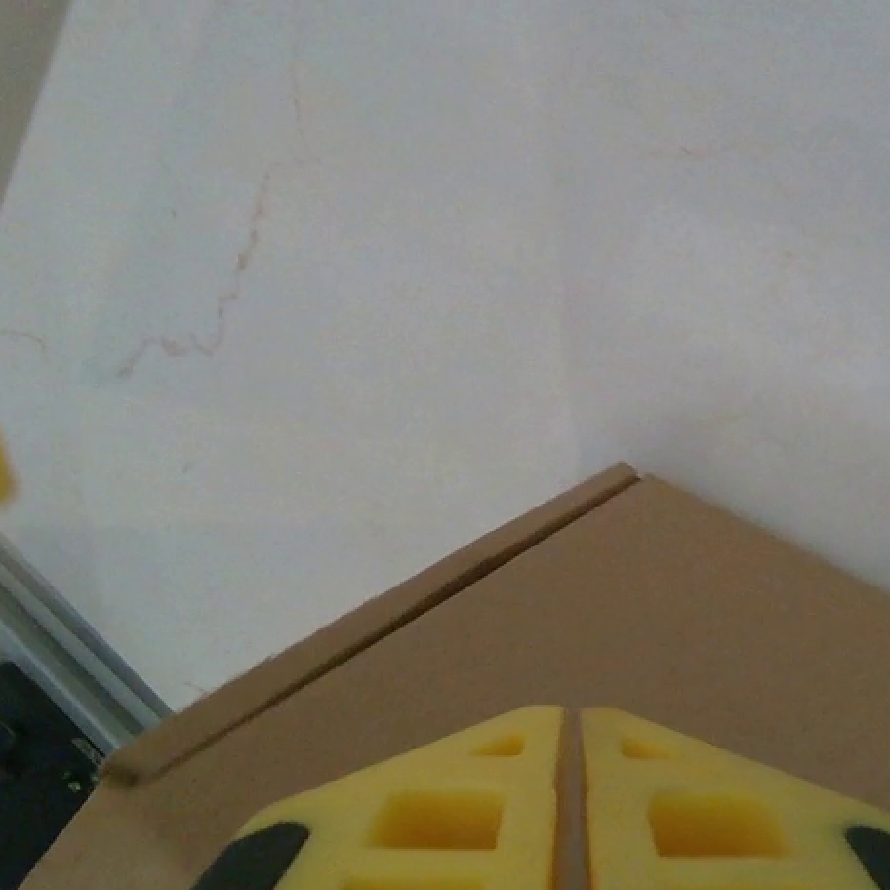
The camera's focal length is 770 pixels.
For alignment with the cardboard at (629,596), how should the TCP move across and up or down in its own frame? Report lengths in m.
To line the gripper up with the cardboard at (629,596) in its own frame, it should move 0.013 m right and 0.032 m down.
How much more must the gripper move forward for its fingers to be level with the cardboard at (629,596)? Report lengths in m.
0.075 m along the approach axis.
